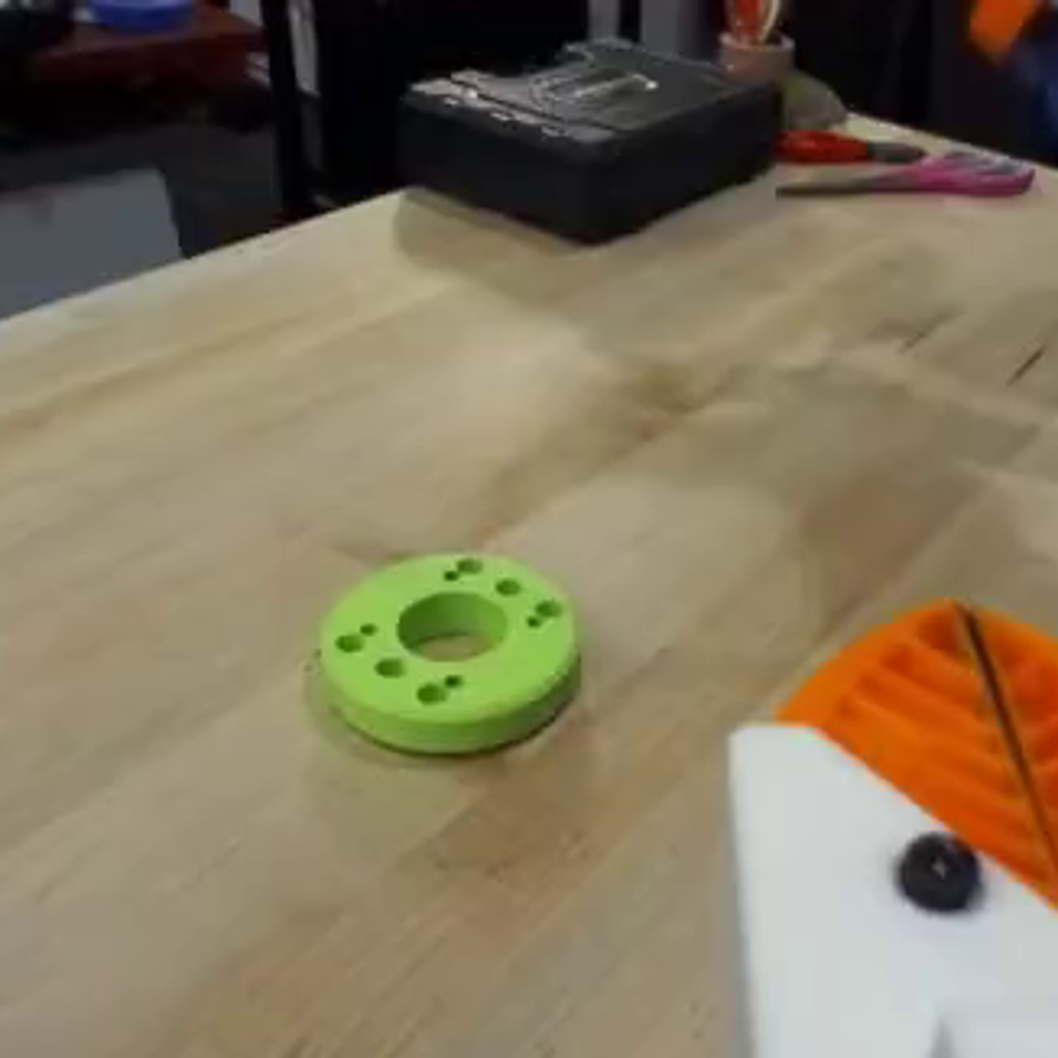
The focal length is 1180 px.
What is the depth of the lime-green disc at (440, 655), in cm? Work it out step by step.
True size ≈ 8.6 cm
Opposite edges: (319, 655), (579, 655)
Size in the image = 579 − 319 = 260 px
Depth = focal length × true size ÷ size in the image = 1180 × 8.6 ÷ 260 = 39.0 cm
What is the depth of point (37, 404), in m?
0.541
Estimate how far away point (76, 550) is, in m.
0.459
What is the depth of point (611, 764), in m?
0.391
